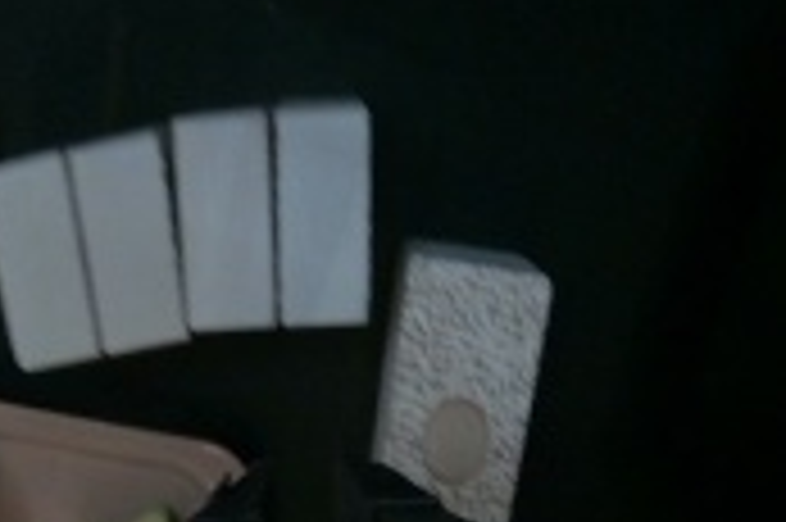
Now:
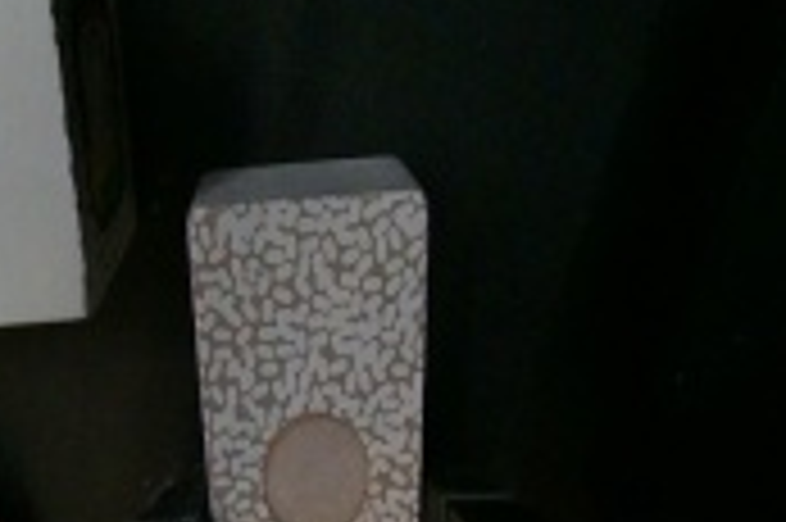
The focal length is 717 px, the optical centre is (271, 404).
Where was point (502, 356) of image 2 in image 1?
[591, 370]
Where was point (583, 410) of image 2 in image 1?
[645, 409]
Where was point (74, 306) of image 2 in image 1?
[360, 317]
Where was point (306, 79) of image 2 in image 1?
[472, 191]
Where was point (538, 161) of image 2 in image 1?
[616, 245]
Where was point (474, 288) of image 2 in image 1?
[574, 325]
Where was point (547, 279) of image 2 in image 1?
[621, 320]
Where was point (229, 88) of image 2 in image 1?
[424, 195]
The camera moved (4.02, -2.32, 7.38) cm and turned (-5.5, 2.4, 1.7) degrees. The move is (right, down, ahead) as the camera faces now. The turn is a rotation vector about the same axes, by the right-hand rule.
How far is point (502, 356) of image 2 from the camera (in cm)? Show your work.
Match in image 1: (591, 370)
Lens distortion: small, but non-square pixels can throw off triangulation
Depth ≈ 13.7 cm
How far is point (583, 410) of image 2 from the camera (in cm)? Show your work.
Match in image 1: (645, 409)
Lens distortion: small
Without the rotation = (645, 409) rotated by (5.5, -2.4, -1.7) degrees = (608, 330)
Shift in y = 330 - 410 = -80 px
Pixels from centre = 330 - 404 = -74 px
Depth = (focal length × move down - pixels from centre × move ahead) / shift = (717 × (-2.32) - (-74) × 7.38) / (-80) = (-1663.44 - (-546.12)) / (-80) = -1117.32 / (-80) = 14.0 cm
